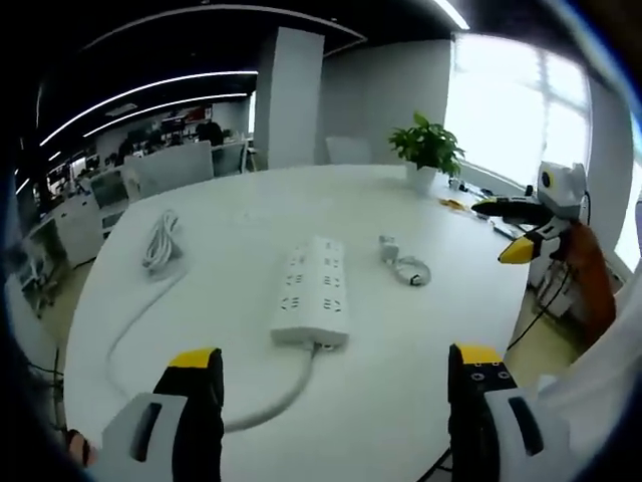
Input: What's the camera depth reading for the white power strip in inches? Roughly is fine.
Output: 10 inches
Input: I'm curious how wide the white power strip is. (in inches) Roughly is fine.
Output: 3 inches
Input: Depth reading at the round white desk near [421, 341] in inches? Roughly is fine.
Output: 9 inches
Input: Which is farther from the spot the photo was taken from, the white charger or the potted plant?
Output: the potted plant
